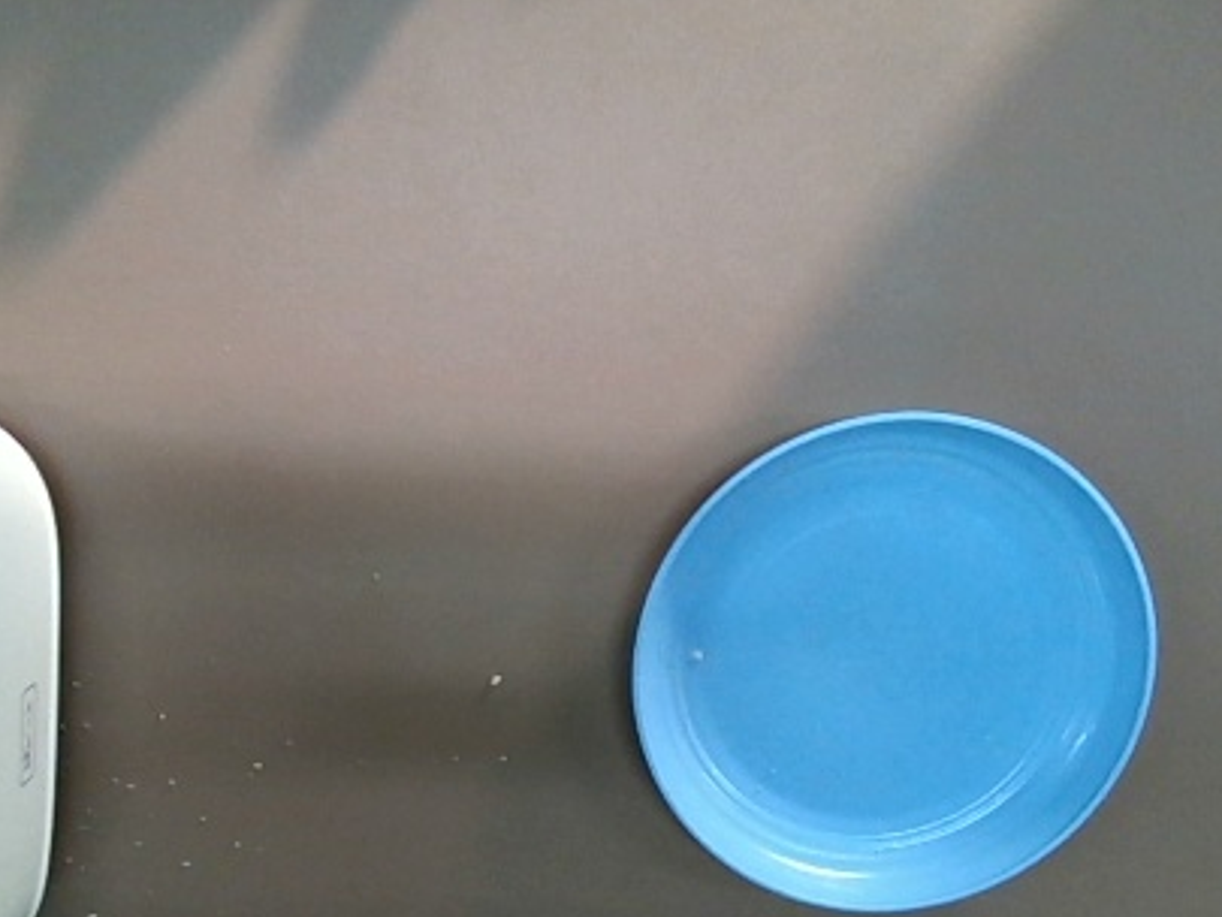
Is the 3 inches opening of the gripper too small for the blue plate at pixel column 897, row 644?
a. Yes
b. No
a.

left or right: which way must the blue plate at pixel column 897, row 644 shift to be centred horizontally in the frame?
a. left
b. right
a.

